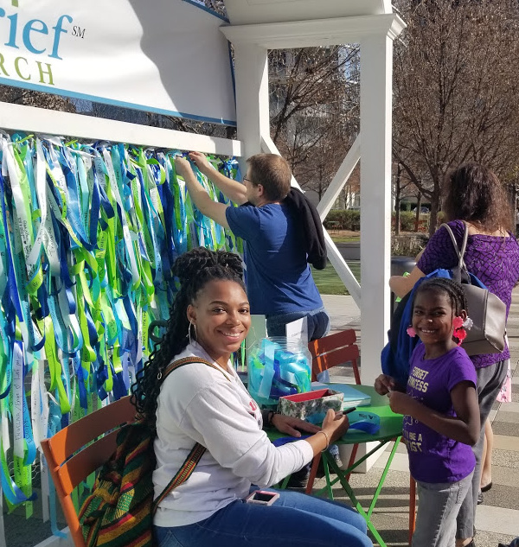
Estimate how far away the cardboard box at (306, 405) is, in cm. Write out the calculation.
Opposite edges: (277, 411), (343, 401)
True span ≈ 26.2 cm
Span in pixels = sqrt((343 - 277)^2 + (411 - 401)^2) = 67 px
Focal length ≈ 710 px
Depth = focal length * true span / span in pixels = 710 * 26.2 / 67 = 277.6 cm
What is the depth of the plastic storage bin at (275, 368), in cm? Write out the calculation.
Opposite edges: (274, 338), (274, 408)
True span ≈ 29.8 cm
Span in pixels = 408 - 338 = 70 px
Depth = focal length * true span / span in pixels = 710 * 29.8 / 70 = 302.3 cm
